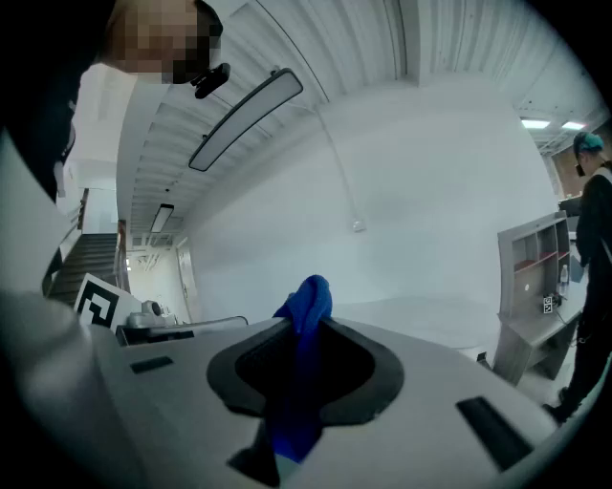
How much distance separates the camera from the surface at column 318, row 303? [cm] 10 cm
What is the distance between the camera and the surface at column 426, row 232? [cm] 81 cm
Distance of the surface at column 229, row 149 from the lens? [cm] 146 cm
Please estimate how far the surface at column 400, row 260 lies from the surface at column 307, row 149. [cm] 123 cm
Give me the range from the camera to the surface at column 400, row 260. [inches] 35 in
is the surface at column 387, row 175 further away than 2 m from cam no
